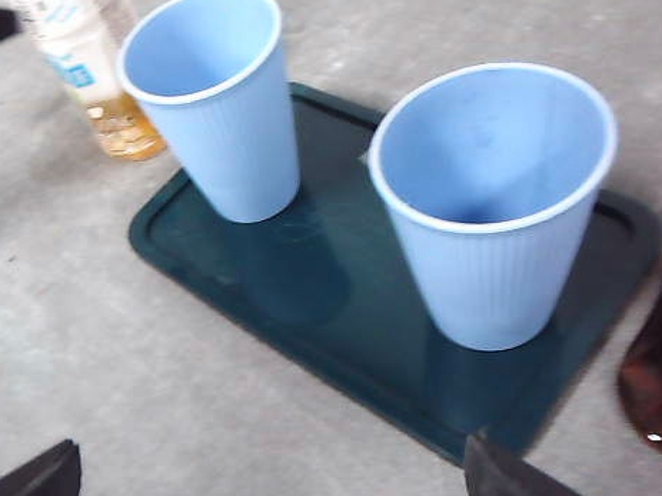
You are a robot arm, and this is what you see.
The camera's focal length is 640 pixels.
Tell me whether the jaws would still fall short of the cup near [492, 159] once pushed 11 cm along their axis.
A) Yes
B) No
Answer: A
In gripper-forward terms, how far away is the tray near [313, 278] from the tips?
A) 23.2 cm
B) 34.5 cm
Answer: A
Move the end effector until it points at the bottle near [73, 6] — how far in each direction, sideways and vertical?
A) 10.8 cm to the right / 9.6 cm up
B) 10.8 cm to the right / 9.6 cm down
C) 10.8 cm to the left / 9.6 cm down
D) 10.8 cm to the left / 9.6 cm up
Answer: D
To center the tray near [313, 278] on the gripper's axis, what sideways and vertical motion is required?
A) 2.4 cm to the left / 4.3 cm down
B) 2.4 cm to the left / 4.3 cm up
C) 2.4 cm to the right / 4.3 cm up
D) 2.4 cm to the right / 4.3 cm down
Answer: D
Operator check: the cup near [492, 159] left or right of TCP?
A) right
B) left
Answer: A
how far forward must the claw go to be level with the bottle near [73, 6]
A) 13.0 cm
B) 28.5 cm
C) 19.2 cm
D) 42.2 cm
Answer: B
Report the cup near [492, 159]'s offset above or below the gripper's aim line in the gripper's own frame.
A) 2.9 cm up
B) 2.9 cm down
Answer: A
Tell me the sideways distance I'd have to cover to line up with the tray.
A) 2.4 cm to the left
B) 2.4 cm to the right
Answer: B
